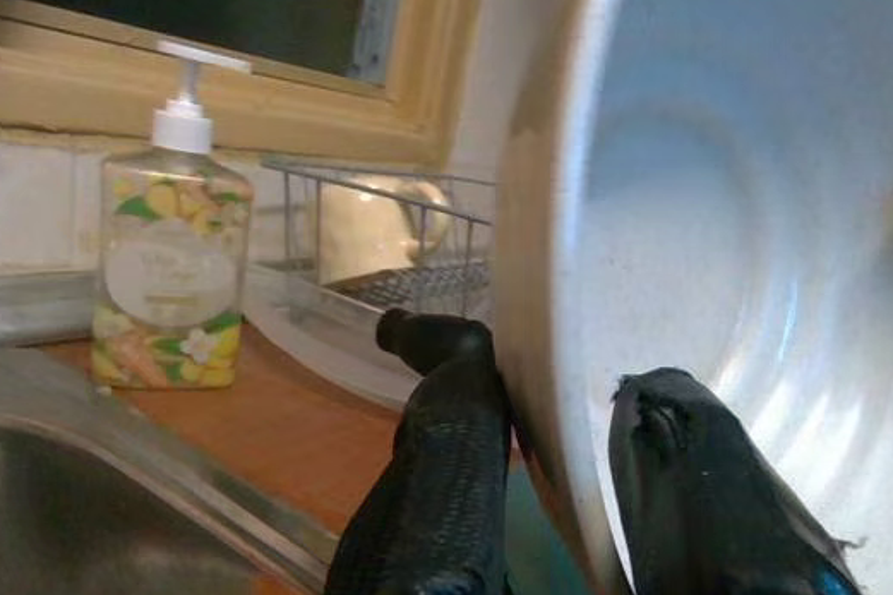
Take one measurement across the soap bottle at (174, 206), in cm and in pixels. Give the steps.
True size ≈ 18.0 cm
Edges: (164, 388), (184, 45)
Size in pixels = √((184 − 164)² + (388 − 45)²) = 344 px
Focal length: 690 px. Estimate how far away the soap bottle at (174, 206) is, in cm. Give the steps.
Depth = focal length × true size ÷ size in pixels = 690 × 18.0 ÷ 344 = 36.1 cm
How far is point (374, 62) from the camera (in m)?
0.692
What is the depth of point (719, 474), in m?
0.069
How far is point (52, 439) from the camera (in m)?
0.311
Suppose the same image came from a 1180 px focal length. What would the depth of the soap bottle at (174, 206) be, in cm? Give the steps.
Depth = focal length × true size ÷ size in pixels = 1180 × 18.0 ÷ 344 = 61.7 cm
